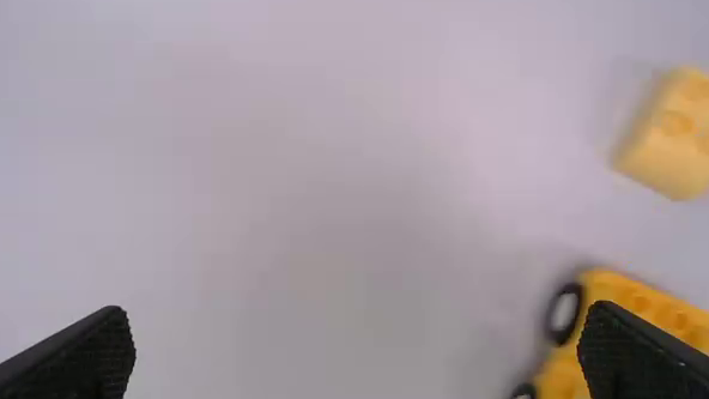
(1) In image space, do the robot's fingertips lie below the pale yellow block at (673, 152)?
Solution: Yes
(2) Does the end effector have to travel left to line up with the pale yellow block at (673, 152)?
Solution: No
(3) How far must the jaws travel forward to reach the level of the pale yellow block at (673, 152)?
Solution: About 10.1 centimetres
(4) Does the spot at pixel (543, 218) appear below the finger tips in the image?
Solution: No
